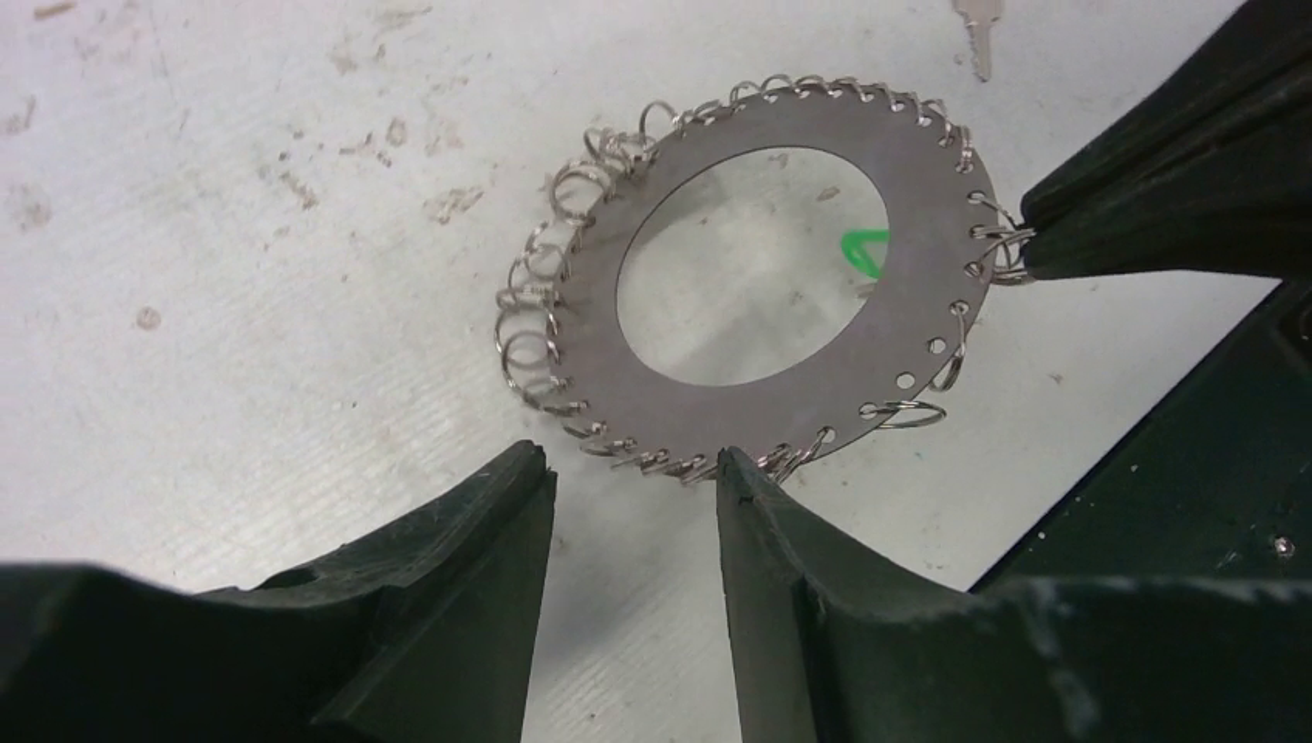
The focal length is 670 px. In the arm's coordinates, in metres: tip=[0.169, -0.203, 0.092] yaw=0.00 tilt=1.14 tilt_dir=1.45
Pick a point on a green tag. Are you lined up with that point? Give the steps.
Green tag: pixel (862, 236)
Where the gripper would land if lowered straight down: (579, 484)
Gap right in the picture ~ 0.112 m
Gap up in the picture ~ 0.103 m
Picture right, in the arm's axes = (cos(yaw), sin(yaw)) = (cos(0.00), sin(0.00)) = (1.000, 0.000)
Picture up, in the arm's axes = (-sin(yaw), cos(yaw)) = (0.000, 1.000)
Move = gap right * picture right + gap up * picture up = 0.112 * (1.000, 0.000) + 0.103 * (0.000, 1.000) = (0.112, 0.103) m
Goal = tip + move = (0.169, -0.203) + (0.112, 0.103) = (0.281, -0.100) m
Length of the move = sqrt(0.112**2 + 0.103**2) = 0.152 m
Lined up (within 0.02 m)? 0.152 >= 0.02, so no
